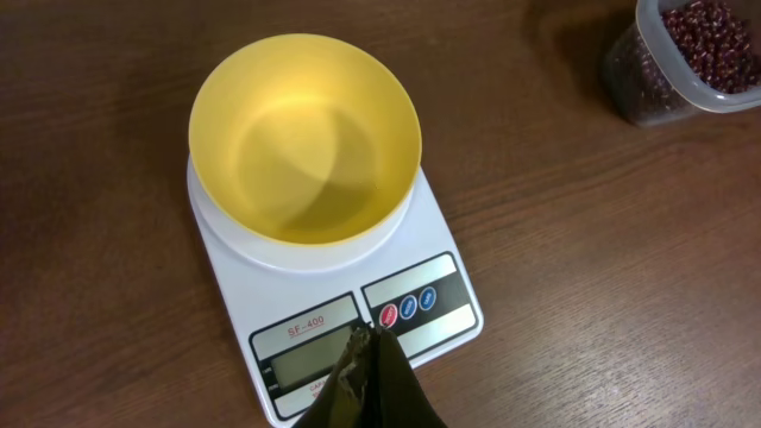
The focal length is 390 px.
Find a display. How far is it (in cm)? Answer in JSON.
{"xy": [313, 357], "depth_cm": 23.6}
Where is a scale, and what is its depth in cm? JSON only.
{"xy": [387, 279], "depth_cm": 25.4}
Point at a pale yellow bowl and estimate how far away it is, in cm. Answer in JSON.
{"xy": [304, 134], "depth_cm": 24.6}
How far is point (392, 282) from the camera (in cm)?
25.4
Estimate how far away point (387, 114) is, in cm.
23.2
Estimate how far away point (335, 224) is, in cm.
23.0
